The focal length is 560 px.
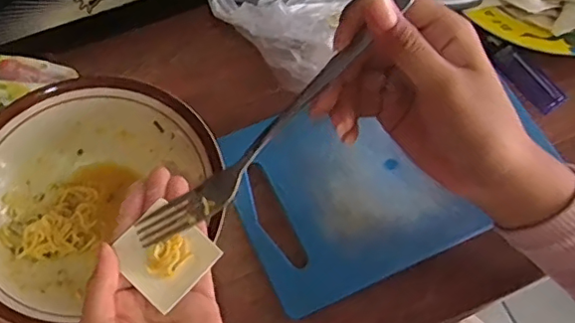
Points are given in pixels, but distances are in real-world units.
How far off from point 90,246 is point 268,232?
12.7 cm

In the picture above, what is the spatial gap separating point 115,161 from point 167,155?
0.136 ft

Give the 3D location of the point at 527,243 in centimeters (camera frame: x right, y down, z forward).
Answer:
(13.6, 4.7, 32.7)

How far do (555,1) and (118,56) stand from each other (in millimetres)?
367

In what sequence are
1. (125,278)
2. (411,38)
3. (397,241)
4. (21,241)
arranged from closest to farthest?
(411,38), (125,278), (21,241), (397,241)

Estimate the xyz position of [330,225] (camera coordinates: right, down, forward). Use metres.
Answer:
(0.030, 0.046, 0.405)

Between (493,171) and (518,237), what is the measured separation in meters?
0.066

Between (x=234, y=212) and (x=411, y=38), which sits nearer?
(x=411, y=38)

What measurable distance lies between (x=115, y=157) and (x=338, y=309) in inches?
7.70

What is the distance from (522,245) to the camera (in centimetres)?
33.0

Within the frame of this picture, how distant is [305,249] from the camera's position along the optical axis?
0.397 m

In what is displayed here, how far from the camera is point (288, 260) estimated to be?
1.293ft

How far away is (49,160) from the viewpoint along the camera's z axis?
395 millimetres

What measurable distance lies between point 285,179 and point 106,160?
0.133 metres

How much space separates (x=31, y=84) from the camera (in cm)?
40.5

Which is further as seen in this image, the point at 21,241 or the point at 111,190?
the point at 111,190

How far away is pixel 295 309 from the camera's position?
14.96 inches

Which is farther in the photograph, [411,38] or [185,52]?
[185,52]

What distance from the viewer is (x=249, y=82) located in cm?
44.9

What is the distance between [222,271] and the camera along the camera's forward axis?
0.394 metres

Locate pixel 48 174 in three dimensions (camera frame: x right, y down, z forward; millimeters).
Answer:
(-175, 9, 394)

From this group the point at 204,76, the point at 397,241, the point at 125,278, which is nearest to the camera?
the point at 125,278

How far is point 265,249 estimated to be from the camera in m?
0.396
